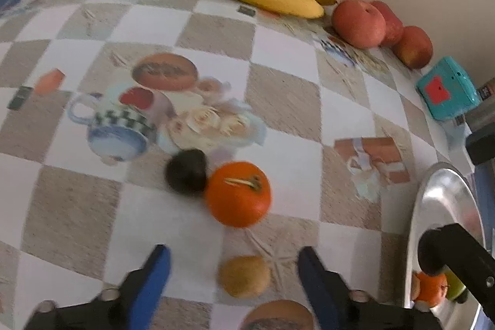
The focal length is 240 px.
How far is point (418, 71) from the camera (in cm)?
29.0
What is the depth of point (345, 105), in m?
0.193
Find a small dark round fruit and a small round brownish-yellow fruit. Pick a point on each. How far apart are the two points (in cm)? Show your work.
Small dark round fruit: pixel (186, 169), depth ≈ 12.6 cm
Small round brownish-yellow fruit: pixel (245, 275), depth ≈ 11.5 cm
Offset in the image plane ≈ 6.3 cm
Depth offset = 12.6 - 11.5 = 1.1 cm
Total distance = sqrt(offset in the image plane^2 + depth offset^2) = sqrt(6.3^2 + 1.1^2) = 6.4 cm
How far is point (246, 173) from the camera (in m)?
0.121
